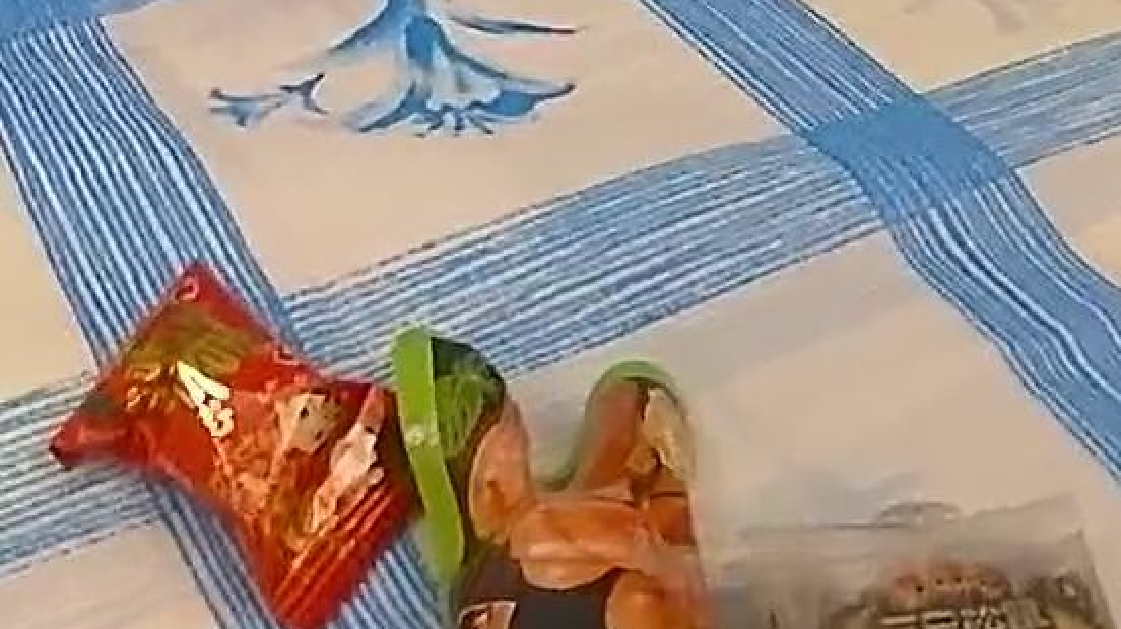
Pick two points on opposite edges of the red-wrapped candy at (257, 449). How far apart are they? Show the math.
Actual size ≈ 4.3 cm
Edge pixels: (121, 350), (386, 544)
Size in pixels = √((386 − 121)² + (544 − 350)²) = 328 px
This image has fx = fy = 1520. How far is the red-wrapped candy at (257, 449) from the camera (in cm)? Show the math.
Depth = focal length × actual size / size in pixels = 1520 × 4.3 / 328 = 19.9 cm
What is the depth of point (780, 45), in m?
0.27
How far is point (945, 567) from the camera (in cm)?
16.9
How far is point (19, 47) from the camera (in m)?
0.26
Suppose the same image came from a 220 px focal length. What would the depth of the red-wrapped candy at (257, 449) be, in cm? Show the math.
Depth = focal length × actual size / size in pixels = 220 × 4.3 / 328 = 2.9 cm
